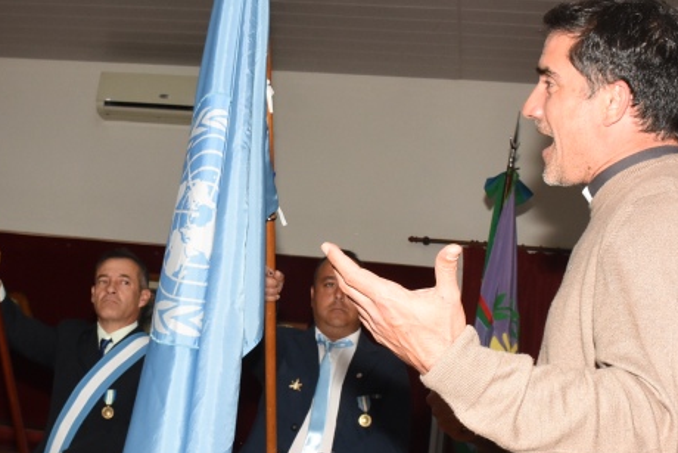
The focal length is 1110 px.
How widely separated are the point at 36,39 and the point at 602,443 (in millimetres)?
6074

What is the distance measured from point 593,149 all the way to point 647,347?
0.39 m

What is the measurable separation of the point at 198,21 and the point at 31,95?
153 cm

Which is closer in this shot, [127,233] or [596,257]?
[596,257]

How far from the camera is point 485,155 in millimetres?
6556

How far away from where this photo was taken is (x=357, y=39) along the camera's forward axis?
614cm

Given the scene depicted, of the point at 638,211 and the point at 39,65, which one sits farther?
the point at 39,65

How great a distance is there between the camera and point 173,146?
684 centimetres

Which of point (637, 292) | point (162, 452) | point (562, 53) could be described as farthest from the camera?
point (162, 452)

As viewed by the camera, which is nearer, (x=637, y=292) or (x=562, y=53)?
(x=637, y=292)

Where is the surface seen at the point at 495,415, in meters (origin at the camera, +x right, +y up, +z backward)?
(0.17, -0.20, -1.21)

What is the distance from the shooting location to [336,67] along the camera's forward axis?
6.67 m

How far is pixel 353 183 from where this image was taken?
6615mm

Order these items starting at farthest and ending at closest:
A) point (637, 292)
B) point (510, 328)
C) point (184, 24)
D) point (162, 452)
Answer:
point (184, 24) > point (510, 328) > point (162, 452) > point (637, 292)

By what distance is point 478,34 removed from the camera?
19.2ft

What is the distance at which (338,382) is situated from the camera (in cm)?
358

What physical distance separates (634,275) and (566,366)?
0.13 metres

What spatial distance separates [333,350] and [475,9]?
2.52m

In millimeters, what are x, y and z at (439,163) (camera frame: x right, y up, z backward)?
(587, 370, -6574)

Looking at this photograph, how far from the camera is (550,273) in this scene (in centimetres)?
624

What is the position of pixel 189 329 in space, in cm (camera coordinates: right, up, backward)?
(-31, -21, -228)

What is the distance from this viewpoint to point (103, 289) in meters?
3.58

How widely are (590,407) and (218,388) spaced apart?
115 centimetres
